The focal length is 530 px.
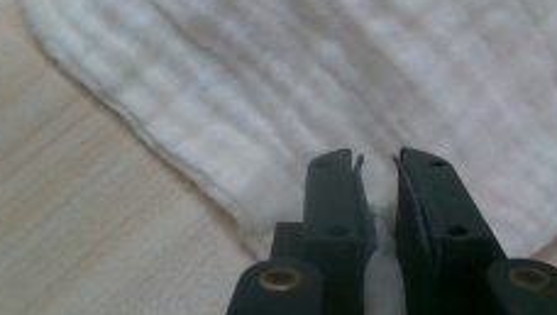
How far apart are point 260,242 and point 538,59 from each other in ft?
0.25

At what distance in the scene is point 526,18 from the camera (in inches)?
4.85

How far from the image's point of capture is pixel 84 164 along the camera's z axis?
4.67 inches

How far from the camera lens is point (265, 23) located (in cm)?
12.0

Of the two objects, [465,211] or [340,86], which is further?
[340,86]

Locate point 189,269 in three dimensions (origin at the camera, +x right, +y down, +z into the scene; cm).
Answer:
(-1.8, 2.3, 10.9)

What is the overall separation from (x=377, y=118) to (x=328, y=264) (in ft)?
0.13

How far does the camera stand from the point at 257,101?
0.11m

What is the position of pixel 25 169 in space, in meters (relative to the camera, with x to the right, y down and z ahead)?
(-0.053, 0.003, 0.117)

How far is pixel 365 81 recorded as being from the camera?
10.7 cm

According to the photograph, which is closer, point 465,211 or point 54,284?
point 465,211

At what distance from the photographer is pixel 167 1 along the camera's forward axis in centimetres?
13.3

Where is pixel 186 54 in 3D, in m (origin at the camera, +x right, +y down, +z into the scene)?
(-0.021, -0.024, 0.124)

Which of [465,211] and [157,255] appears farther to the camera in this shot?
[157,255]

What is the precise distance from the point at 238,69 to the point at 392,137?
3.6cm

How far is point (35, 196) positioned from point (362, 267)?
7.4cm

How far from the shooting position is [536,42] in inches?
4.80

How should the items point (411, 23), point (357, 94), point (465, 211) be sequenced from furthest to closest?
point (411, 23), point (357, 94), point (465, 211)

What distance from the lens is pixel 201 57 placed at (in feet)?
0.40

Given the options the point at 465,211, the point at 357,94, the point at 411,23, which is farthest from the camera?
the point at 411,23

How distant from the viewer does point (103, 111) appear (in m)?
0.13

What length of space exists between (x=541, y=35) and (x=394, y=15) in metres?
0.04

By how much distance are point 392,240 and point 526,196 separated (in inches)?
1.19
